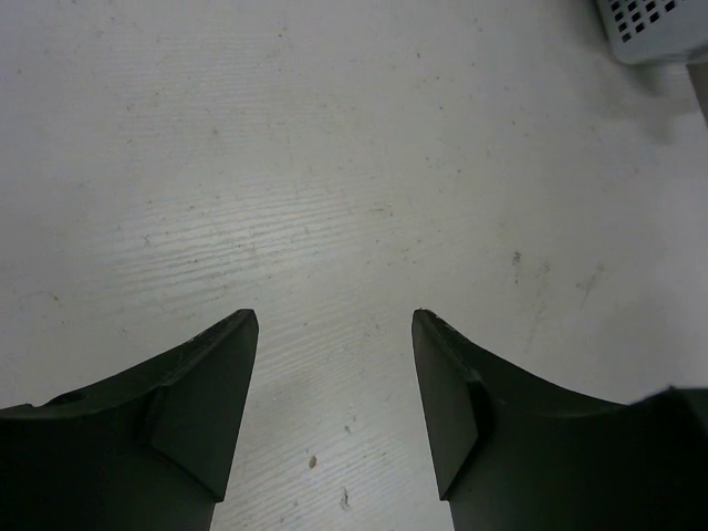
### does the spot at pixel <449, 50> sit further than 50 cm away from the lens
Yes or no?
no

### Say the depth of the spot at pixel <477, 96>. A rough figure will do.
32 cm

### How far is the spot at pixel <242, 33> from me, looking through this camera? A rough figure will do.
24 cm

